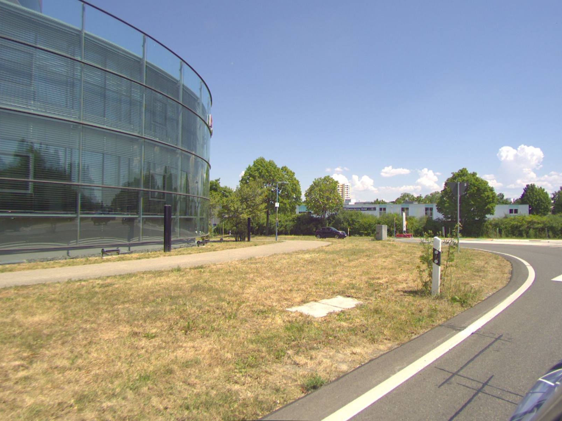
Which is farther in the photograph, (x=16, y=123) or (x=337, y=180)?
(x=337, y=180)

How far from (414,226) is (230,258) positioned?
4703 centimetres

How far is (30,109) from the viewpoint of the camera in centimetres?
1134

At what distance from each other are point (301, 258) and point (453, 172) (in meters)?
59.0

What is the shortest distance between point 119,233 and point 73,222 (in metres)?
1.98

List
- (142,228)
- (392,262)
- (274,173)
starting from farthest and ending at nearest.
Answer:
(274,173)
(142,228)
(392,262)

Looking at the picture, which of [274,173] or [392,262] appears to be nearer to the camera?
[392,262]

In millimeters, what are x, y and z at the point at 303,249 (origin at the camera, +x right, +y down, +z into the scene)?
(938, 1564, 14539)

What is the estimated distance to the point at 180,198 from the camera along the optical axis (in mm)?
17109

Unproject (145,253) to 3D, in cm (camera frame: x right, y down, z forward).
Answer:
(-512, 154, 1301)

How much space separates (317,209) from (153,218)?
59545 mm

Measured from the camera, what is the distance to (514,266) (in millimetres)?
9784

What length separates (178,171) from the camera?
17.1 m

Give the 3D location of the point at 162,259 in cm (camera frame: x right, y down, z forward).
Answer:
(-384, 154, 1118)

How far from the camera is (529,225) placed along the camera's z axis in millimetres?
56251

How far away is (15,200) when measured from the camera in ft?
38.1

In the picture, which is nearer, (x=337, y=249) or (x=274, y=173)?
(x=337, y=249)

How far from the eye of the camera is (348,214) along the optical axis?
70258 millimetres

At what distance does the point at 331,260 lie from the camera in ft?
35.0

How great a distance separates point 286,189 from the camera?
199 ft

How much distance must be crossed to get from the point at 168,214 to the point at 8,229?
5.37 meters

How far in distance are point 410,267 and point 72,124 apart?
498 inches

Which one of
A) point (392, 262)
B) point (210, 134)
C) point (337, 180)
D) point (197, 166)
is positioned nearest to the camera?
point (392, 262)
